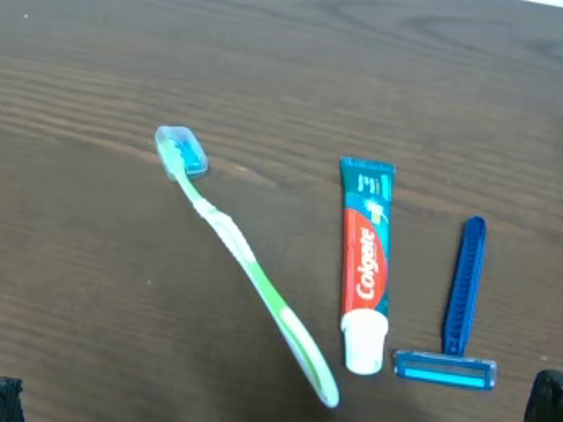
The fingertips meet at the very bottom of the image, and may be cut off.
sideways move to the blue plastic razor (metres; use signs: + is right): +0.084
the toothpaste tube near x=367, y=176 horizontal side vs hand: right
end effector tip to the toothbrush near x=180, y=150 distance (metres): 0.240
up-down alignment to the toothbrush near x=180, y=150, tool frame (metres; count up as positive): -0.032
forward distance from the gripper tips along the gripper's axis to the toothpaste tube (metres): 0.225
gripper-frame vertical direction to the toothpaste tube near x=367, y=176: down
